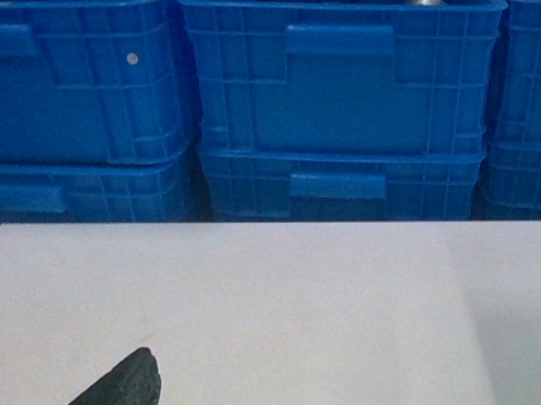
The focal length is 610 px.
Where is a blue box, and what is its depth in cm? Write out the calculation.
Position in the image: (383, 76)
Edges: (196, 51), (490, 51)
Apparent span = 490 − 196 = 294 px
Actual span ≈ 28.6 cm
Distance = focal length × actual span / apparent span = 610 × 28.6 / 294 = 59.3 cm
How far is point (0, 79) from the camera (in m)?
0.56
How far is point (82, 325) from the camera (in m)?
0.48
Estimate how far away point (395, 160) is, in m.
0.64
